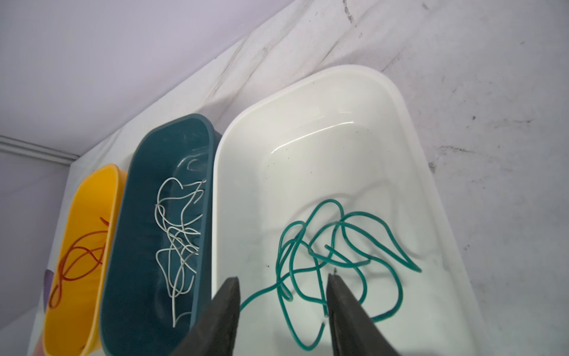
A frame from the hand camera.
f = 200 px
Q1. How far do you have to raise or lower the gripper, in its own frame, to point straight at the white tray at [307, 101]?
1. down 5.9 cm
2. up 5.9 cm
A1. 2.

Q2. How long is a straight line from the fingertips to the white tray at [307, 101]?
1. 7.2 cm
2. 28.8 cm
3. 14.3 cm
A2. 3.

